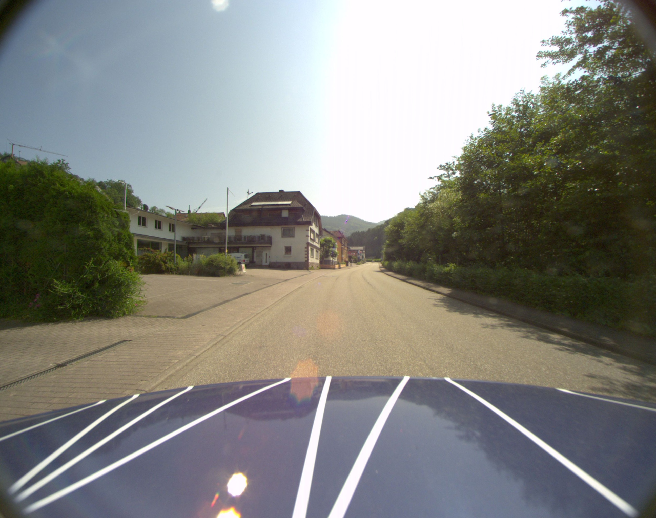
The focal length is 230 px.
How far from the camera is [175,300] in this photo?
8659 mm

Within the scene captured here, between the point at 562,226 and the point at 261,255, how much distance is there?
31395 mm

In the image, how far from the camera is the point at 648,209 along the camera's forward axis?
20.3ft

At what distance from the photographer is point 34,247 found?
5.54m

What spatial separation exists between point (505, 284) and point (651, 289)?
3.64 metres

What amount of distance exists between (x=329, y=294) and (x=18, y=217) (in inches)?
385

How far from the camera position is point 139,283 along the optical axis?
6149 millimetres

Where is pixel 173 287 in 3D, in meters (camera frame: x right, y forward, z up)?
(-7.78, 11.49, -1.30)

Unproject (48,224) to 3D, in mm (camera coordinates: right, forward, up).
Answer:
(-6647, 5457, 886)

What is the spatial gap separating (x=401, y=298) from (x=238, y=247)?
29410 millimetres

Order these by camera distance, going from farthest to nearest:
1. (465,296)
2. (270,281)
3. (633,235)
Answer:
(270,281) > (465,296) > (633,235)

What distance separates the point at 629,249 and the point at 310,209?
104 feet

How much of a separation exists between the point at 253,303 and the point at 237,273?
1042 cm

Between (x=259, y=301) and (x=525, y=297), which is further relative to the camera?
(x=259, y=301)

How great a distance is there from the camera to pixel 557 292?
6221 millimetres

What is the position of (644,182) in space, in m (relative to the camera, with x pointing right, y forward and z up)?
(8.26, 6.04, 2.06)

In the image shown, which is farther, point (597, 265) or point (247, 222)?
point (247, 222)

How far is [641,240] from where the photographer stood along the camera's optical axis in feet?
19.3

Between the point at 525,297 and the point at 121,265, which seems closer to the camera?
the point at 121,265

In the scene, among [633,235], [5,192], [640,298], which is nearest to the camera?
[640,298]

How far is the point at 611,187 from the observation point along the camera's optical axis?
6458mm

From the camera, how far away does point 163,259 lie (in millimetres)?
16734

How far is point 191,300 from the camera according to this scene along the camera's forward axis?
343 inches
